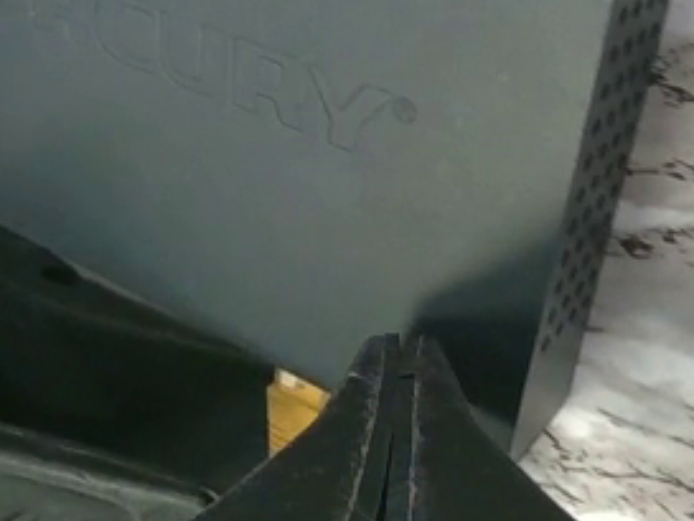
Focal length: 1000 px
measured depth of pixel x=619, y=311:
158 mm
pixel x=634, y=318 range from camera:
157 mm
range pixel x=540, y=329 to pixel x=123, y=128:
78 mm
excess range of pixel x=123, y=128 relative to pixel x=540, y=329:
31 mm
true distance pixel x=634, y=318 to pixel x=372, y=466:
76 mm
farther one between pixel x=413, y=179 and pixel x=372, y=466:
pixel x=413, y=179
